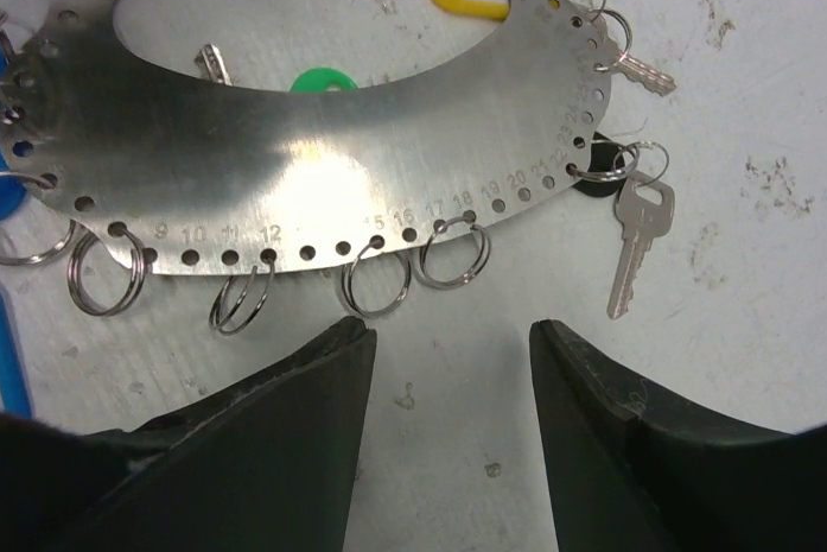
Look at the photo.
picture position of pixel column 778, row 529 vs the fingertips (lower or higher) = Lower
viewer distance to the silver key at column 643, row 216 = 0.186 meters
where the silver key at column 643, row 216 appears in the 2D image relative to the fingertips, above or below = Above
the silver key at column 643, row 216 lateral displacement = Right: 0.069 meters
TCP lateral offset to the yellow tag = Right: 0.012 meters
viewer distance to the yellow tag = 0.168 meters
